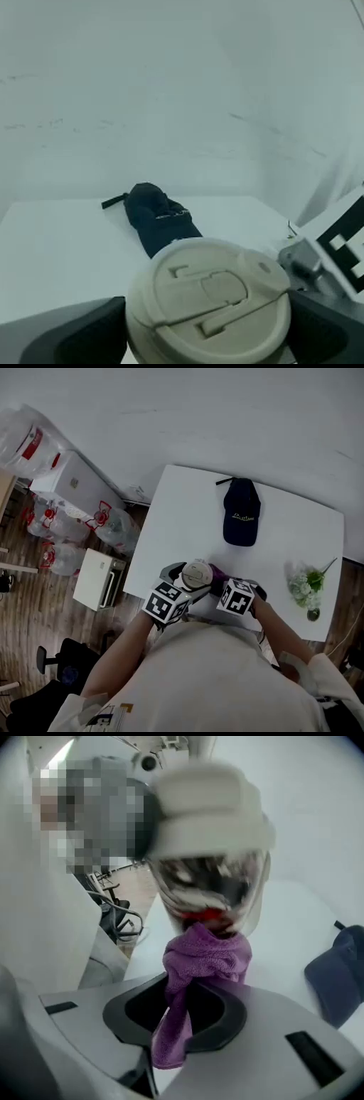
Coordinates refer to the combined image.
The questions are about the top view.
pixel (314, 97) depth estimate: 26.7 in
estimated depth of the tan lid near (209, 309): 2.6 in
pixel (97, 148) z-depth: 18.3 in
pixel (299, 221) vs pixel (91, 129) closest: pixel (91, 129)
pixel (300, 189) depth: 36.0 in
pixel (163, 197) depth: 16.4 in
